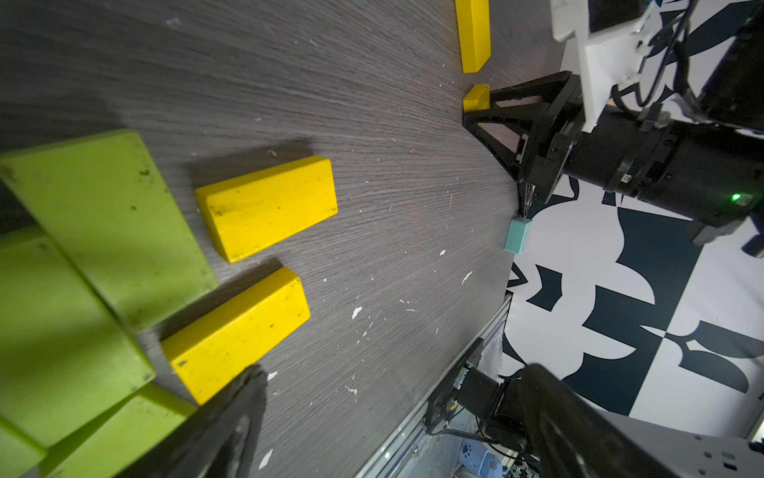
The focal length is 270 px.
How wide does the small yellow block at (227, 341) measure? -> Roughly 3.2 centimeters
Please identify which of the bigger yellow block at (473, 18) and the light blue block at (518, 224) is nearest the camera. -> The bigger yellow block
